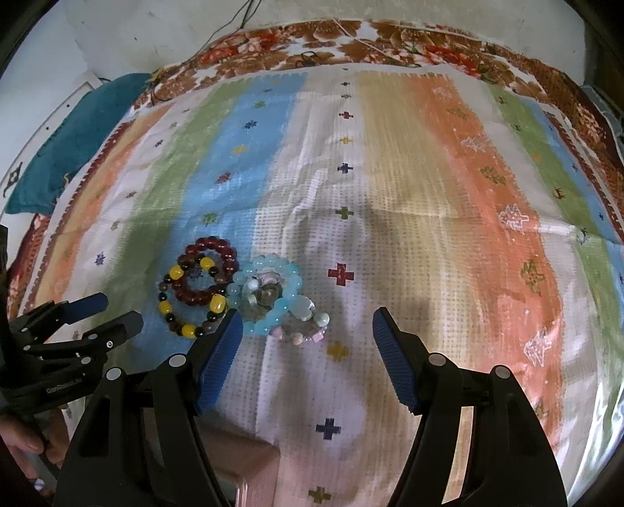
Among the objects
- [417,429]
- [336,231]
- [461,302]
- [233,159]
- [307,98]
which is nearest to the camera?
[417,429]

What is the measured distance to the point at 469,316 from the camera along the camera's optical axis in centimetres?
15.1

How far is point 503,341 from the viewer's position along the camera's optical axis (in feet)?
0.45

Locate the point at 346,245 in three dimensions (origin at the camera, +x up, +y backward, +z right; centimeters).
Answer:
(0.7, -19.3, 2.8)

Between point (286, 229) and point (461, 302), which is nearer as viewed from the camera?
point (461, 302)

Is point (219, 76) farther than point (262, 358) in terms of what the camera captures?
Yes

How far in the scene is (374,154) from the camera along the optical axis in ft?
0.79

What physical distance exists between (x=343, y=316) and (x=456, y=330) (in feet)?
0.29

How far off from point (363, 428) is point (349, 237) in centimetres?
14.8

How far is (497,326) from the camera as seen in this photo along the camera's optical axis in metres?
0.14

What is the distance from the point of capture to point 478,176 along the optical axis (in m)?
0.21

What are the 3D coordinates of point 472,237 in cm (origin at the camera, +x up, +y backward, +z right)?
(1.6, -17.9, 14.4)

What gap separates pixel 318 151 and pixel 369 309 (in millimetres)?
183

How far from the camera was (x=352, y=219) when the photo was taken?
8.02 inches

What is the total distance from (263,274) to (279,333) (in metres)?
0.05

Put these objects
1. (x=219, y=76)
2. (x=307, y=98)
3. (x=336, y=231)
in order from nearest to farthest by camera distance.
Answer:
(x=336, y=231) < (x=307, y=98) < (x=219, y=76)

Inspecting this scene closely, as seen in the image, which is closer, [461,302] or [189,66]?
[461,302]

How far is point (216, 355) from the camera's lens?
8.1 centimetres

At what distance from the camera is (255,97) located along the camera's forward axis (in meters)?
0.36

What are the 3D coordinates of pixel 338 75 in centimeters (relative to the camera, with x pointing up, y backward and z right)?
(34.7, -36.7, 5.3)

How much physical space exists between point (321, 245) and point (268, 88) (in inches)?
14.23

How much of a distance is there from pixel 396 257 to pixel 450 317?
0.209 ft

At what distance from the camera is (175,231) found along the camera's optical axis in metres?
0.24
